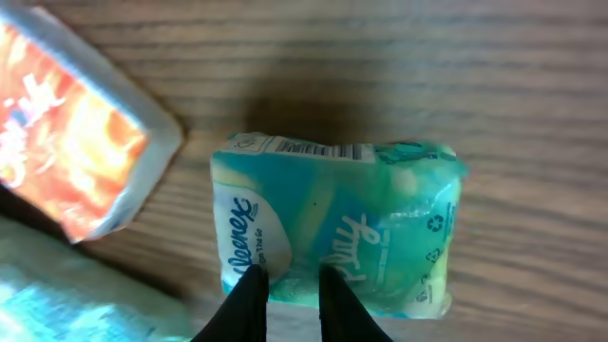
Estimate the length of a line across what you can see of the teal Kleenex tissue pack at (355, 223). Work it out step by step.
True size ≈ 6.6 cm
Endpoints: (213, 209), (452, 234)
Size in the image = √((452 − 213)² + (234 − 209)²) = 240 px
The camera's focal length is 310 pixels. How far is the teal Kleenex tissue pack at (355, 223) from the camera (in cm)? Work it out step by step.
Distance from the camera = focal length × true size / size in the image = 310 × 6.6 / 240 = 8.5 cm
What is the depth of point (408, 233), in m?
0.08
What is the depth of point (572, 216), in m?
0.11
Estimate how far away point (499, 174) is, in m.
0.11
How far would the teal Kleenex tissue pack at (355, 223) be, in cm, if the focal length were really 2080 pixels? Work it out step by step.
Distance from the camera = focal length × true size / size in the image = 2080 × 6.6 / 240 = 57.2 cm
